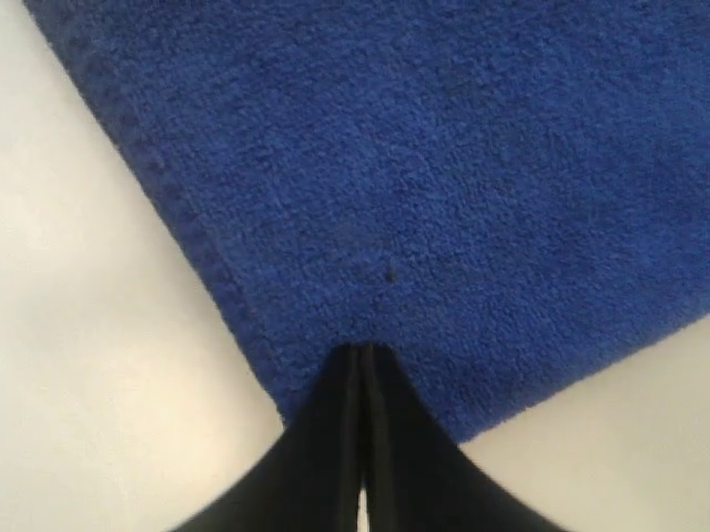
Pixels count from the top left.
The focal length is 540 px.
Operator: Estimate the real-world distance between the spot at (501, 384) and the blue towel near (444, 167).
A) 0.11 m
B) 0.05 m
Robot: B)
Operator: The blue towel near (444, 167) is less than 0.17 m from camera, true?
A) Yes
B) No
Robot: A)
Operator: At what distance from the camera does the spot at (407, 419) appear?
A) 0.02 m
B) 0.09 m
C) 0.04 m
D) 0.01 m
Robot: B)
